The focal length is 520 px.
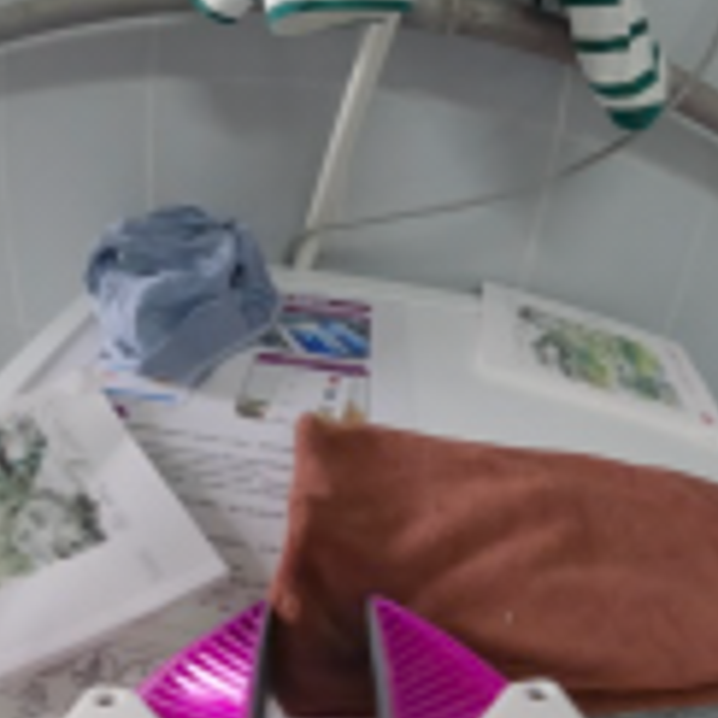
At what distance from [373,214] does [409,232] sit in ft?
0.130

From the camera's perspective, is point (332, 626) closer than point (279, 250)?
Yes

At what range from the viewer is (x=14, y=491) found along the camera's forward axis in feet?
0.656

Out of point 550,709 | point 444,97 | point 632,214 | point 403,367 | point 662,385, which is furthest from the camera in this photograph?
point 632,214

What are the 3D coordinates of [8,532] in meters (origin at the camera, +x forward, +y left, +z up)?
(0.180, 0.154, -0.074)

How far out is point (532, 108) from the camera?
1.439 feet

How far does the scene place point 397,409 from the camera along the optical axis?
0.326m

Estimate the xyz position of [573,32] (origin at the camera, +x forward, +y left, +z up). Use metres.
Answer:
(0.267, -0.148, 0.221)

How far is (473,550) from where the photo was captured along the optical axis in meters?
0.212

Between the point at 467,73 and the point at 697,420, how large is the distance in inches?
14.51

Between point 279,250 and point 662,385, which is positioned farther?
point 279,250

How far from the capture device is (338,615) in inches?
6.82

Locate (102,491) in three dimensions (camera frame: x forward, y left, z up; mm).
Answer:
(215, 120, -61)

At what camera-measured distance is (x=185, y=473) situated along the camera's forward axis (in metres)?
0.249

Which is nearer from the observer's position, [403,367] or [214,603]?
[214,603]

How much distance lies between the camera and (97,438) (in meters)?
0.244

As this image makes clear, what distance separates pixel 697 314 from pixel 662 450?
29.8 cm

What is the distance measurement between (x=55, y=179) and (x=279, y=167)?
0.260 metres

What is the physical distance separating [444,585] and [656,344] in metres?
0.408

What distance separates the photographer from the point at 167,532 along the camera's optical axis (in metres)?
0.203

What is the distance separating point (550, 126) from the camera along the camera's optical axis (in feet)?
1.464

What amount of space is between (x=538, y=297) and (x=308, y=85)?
30.6 cm

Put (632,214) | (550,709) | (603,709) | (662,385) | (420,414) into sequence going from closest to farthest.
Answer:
(550,709) < (603,709) < (420,414) < (662,385) < (632,214)
